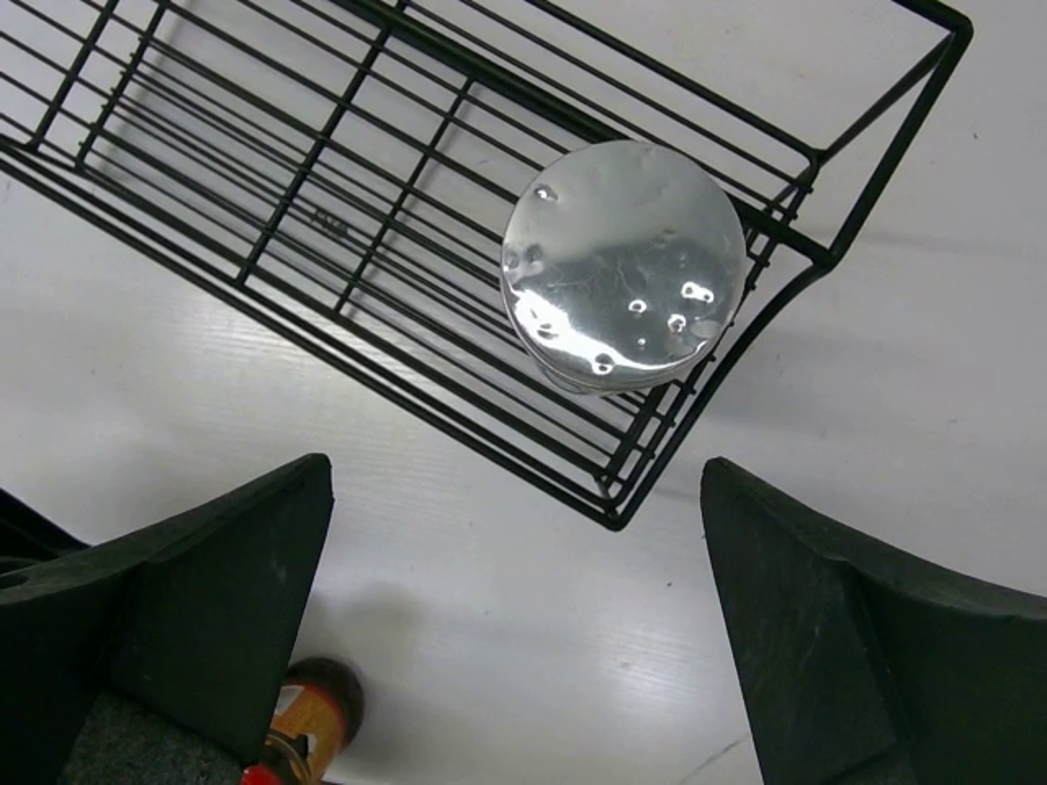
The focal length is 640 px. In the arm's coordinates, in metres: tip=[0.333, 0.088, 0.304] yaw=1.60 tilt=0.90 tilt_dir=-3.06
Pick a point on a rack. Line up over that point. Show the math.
Rack: pixel (614, 520)
Going straight down, the gripper lands at: (559, 429)
Error right in the image: about 0.029 m
Error up in the image: about -0.033 m
Image right, in the arm's axes = (cos(yaw), sin(yaw)) = (cos(1.60), sin(1.60)) = (-0.029, 1.000)
Image up, in the arm's axes = (-sin(yaw), cos(yaw)) = (-1.000, -0.029)
Move = error right * image right + error up * image up = 0.029 * (-0.029, 1.000) + (-0.033) * (-1.000, -0.029) = (0.032, 0.030) m
Goal = tip + move = (0.333, 0.088) + (0.032, 0.030) = (0.365, 0.118) m
Length of the move = sqrt(0.032^2 + 0.030^2) = 0.044 m
Lined up before moving (within 0.02 m)? 0.044 >= 0.02, so no
